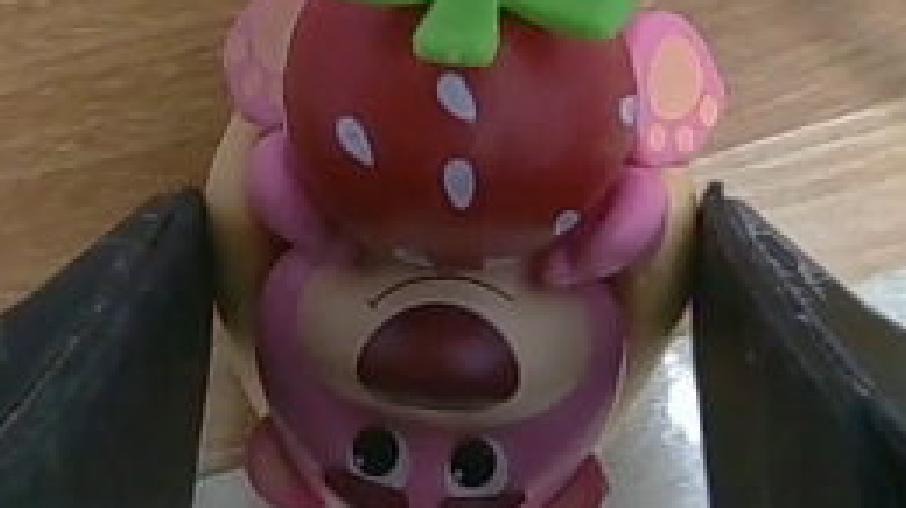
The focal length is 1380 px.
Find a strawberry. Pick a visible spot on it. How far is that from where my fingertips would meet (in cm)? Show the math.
Where the fingertips would meet: at (451, 226), depth ~ 14.9 cm
Strawberry: at (456, 75), depth ~ 11.5 cm
Ahead = object depth - fingertip depth = 11.5 - 14.9 = -3.4 cm
Right of the fingertips ~ 0.1 cm
Down from the fingertips ~ -1.7 cm
Total distance = sqrt(ahead**2 + right**2 + down**2) = sqrt((-3.4)**2 + 0.1**2 + (-1.7)**2) = 3.8 cm
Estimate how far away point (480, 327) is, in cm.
12.5
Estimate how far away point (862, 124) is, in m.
0.170
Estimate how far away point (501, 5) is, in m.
0.117
